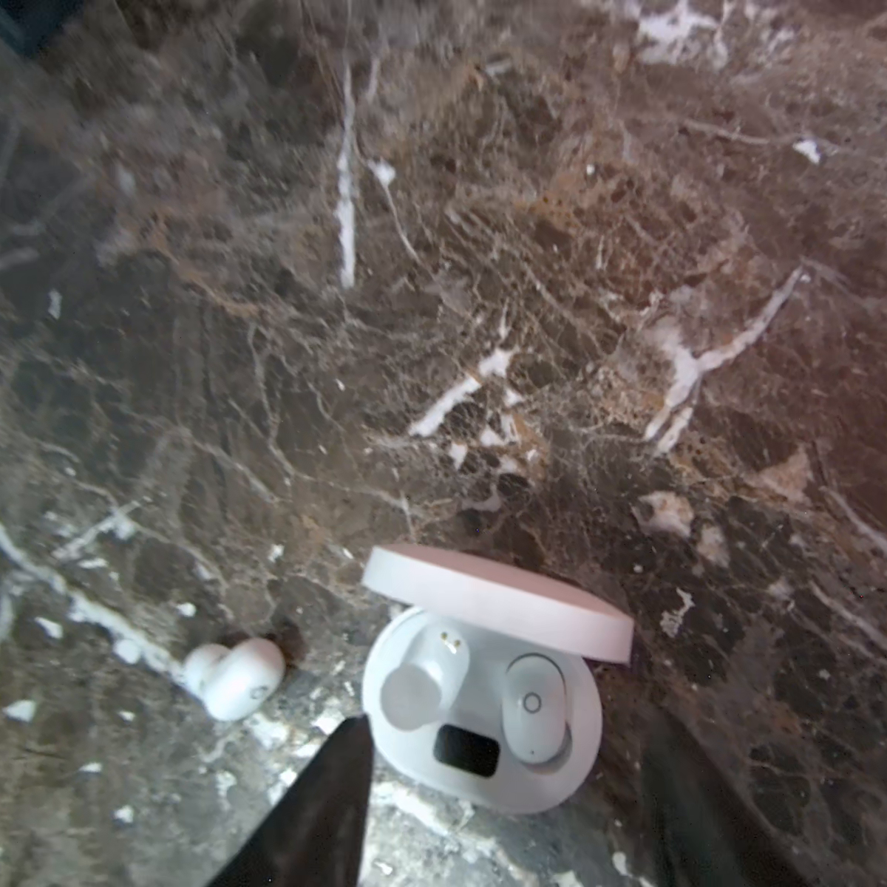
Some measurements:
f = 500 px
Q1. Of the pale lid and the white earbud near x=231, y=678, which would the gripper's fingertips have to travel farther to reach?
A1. The white earbud.

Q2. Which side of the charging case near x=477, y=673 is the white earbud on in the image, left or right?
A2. Left.

